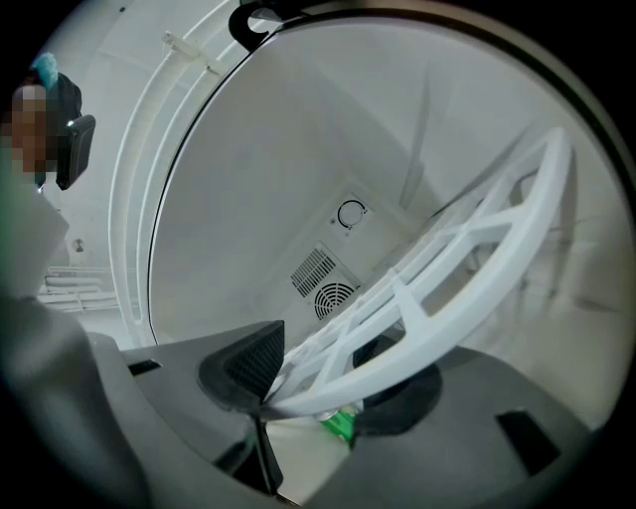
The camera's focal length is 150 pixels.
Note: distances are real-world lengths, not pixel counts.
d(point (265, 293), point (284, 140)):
28 cm
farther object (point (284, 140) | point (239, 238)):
point (239, 238)
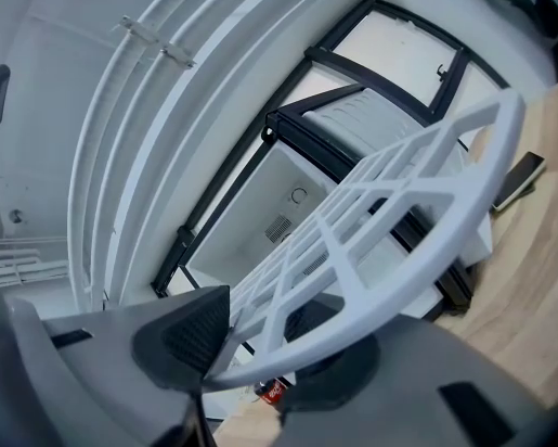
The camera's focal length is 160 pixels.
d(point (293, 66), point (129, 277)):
226 cm
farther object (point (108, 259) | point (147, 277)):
point (147, 277)
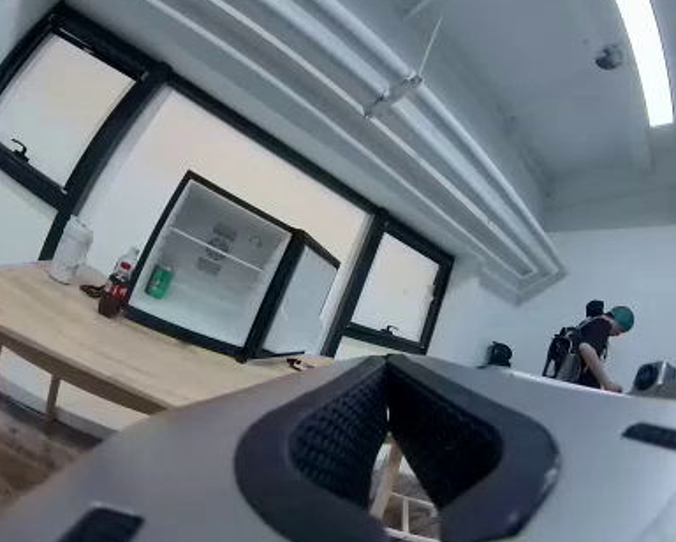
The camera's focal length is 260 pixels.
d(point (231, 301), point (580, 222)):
325 cm
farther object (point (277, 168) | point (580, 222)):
point (580, 222)
